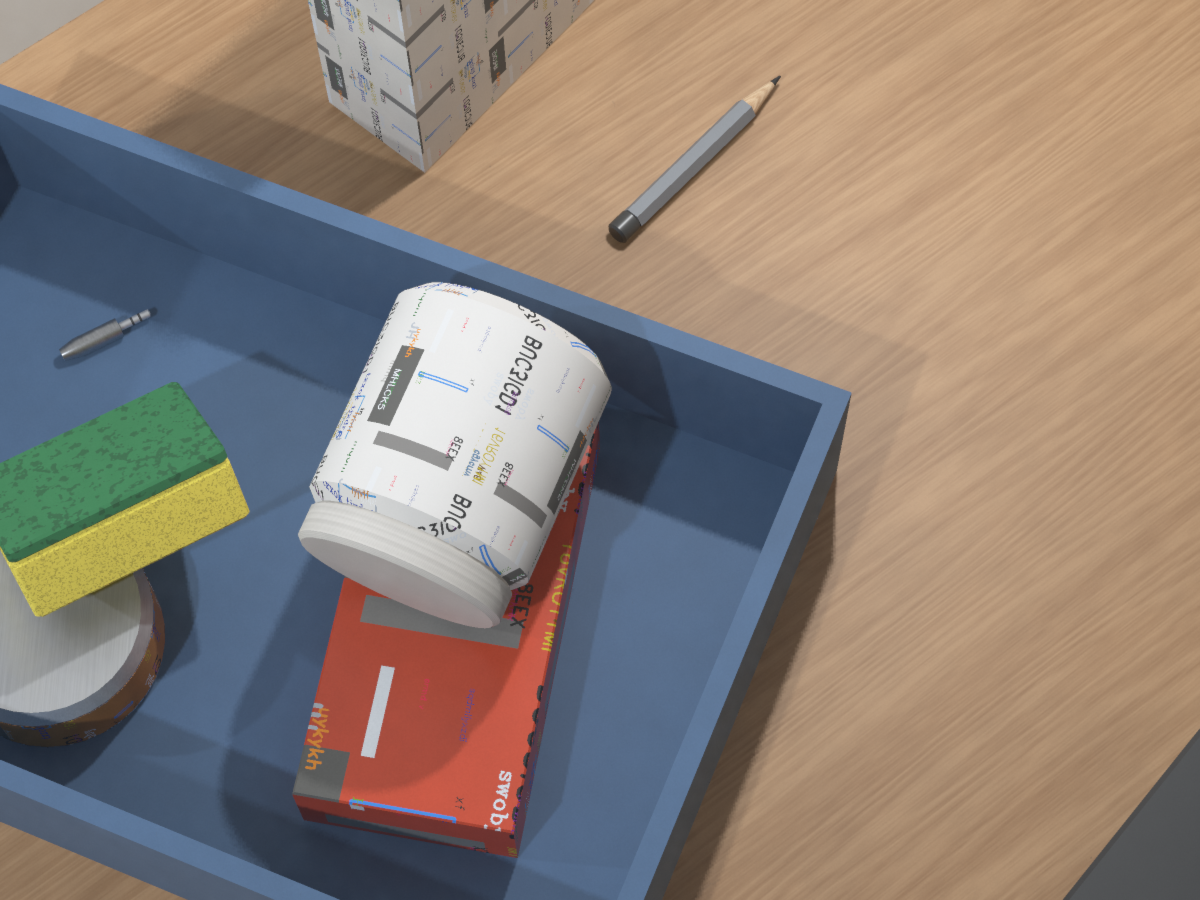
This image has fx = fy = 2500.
Longest side of the jar — how long? Roughly is fine. Tell me briefly.
=> close to 122 millimetres
check: width of the jar < 37 millimetres? Yes or no?
=> no
Can you measure the jar at column 455, row 453 to the plug at column 99, row 336? Roughly is fine. Tell me briefly.
=> ~224 millimetres
